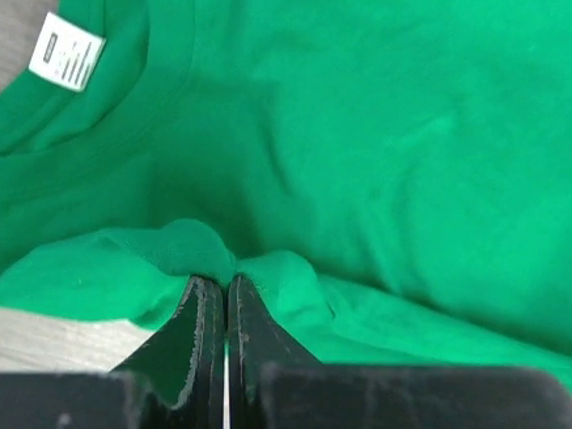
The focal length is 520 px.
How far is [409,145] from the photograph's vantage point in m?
0.321

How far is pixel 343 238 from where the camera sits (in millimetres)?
335

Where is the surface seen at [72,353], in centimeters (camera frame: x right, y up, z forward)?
(-12.7, -8.3, 29.4)

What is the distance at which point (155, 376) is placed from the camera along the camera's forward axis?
0.073 metres

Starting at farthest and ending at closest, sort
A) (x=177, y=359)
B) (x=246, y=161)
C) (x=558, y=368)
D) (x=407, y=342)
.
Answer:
(x=558, y=368), (x=407, y=342), (x=246, y=161), (x=177, y=359)

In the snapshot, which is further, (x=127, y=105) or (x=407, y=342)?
(x=407, y=342)

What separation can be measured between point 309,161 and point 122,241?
0.460 ft

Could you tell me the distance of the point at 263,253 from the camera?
318mm

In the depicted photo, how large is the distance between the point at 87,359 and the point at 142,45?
184 millimetres

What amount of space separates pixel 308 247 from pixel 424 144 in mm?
94

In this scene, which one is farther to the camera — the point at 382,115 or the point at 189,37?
the point at 382,115

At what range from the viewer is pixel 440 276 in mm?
367

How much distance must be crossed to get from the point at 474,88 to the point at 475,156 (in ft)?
0.186

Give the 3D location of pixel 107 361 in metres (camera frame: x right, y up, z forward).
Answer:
(-0.108, -0.090, 0.302)

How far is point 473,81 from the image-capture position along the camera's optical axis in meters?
0.284

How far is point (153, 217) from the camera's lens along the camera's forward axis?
29.6 cm

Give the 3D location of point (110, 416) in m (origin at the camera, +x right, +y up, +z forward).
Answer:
(-0.011, -0.013, 0.031)

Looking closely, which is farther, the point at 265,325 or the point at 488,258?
the point at 488,258

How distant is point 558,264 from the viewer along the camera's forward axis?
402 mm

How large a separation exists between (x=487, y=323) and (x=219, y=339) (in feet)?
1.109

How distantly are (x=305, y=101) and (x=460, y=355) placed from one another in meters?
0.213

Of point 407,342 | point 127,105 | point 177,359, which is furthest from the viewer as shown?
point 407,342

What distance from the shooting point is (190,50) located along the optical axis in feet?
0.792
